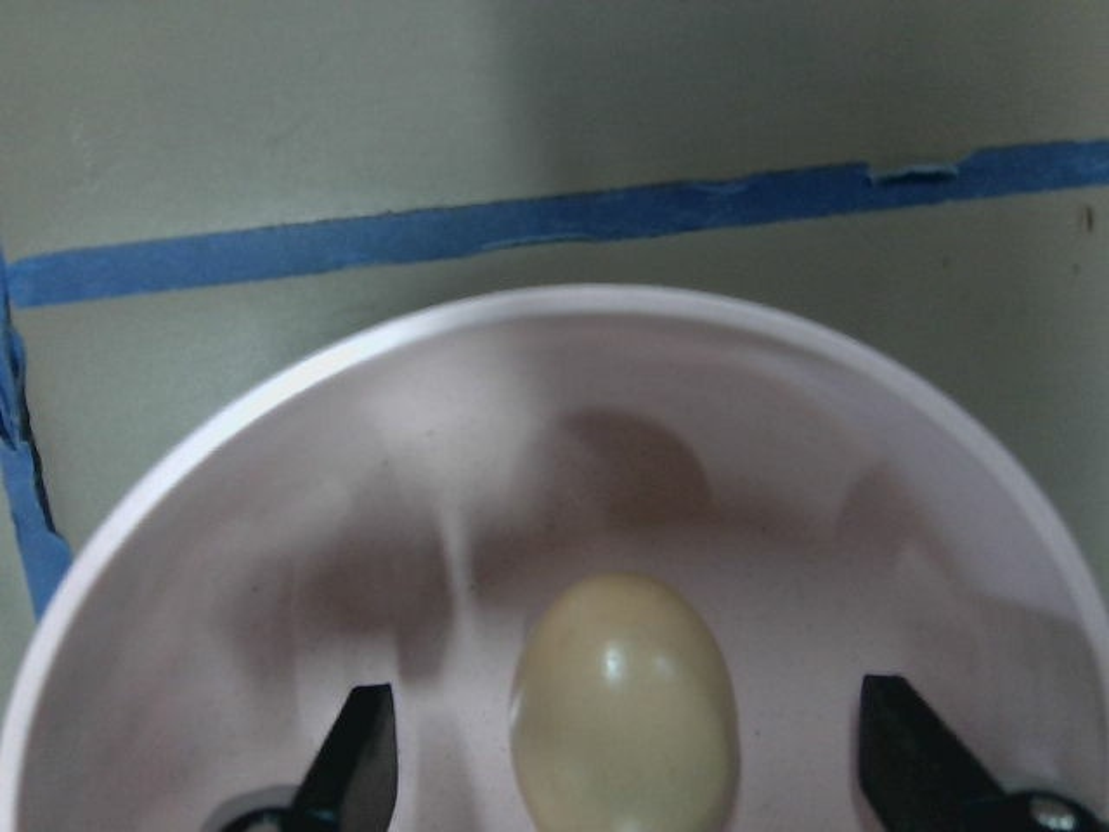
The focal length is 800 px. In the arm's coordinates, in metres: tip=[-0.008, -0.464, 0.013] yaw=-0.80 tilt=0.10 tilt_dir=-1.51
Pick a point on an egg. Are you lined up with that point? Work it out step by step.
Egg: at (624, 701)
Spot straight below the gripper: (621, 706)
Gap right in the picture ≈ -0.002 m
Gap up in the picture ≈ 0.008 m
Picture right, in the arm's axes = (cos(yaw), sin(yaw)) = (cos(-0.80), sin(-0.80)) = (0.697, -0.717)
Picture up, in the arm's axes = (-sin(yaw), cos(yaw)) = (0.717, 0.697)
Move = gap right * picture right + gap up * picture up = -0.002 * (0.697, -0.717) + 0.008 * (0.717, 0.697) = (0.004, 0.007) m
Target = tip + move = (-0.008, -0.464) + (0.004, 0.007) = (-0.004, -0.457) m
Length of the move = sqrt(0.004^2 + 0.007^2) = 0.008 m
Lined up (within 0.02 m)? 0.008 < 0.02, so yes
